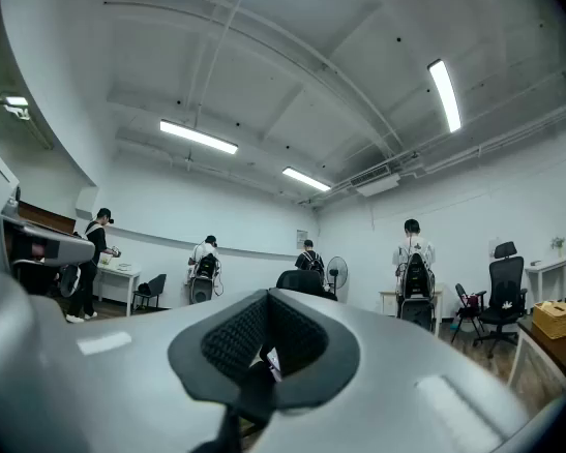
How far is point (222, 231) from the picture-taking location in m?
3.407

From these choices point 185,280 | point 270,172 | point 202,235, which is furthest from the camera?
point 270,172

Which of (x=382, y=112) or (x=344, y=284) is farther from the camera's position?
(x=344, y=284)

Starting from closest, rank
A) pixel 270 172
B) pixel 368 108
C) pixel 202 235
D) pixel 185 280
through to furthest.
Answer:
pixel 368 108 → pixel 185 280 → pixel 202 235 → pixel 270 172

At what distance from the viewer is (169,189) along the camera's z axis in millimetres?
2772

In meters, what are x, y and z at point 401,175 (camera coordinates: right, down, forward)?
(2.473, -0.997, 2.746)

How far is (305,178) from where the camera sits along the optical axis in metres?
2.998

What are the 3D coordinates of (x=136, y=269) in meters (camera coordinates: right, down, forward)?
(-2.771, 0.894, 2.232)

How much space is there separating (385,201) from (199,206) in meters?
4.401

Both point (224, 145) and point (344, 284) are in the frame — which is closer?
point (224, 145)

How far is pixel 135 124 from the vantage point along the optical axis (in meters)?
1.819

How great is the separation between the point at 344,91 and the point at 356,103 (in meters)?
0.331

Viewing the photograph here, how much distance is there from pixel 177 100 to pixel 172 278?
326.7 cm

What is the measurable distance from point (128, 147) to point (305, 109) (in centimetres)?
367.9

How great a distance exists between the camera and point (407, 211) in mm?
3079

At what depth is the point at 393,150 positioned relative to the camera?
2.694 meters

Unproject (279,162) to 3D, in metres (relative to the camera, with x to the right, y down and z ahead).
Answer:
(-0.051, -1.330, 3.108)

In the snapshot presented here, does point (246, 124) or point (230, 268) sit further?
point (230, 268)

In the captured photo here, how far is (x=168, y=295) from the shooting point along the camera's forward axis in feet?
8.324

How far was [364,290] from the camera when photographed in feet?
11.822

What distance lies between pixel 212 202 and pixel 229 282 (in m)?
1.888

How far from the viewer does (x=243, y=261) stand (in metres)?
3.623

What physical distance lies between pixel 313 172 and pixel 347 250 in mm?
2307
